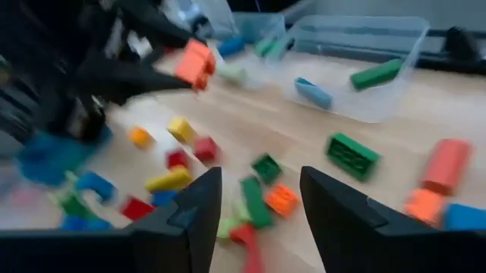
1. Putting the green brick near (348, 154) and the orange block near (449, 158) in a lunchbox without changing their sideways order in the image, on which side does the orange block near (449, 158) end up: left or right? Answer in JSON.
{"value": "right"}
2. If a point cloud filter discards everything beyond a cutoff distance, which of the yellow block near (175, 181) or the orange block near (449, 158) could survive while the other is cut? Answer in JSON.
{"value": "the orange block"}
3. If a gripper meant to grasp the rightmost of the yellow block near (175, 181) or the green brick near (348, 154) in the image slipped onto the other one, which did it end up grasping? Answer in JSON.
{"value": "the yellow block"}
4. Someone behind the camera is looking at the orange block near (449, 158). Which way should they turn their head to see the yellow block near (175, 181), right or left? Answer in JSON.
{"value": "left"}
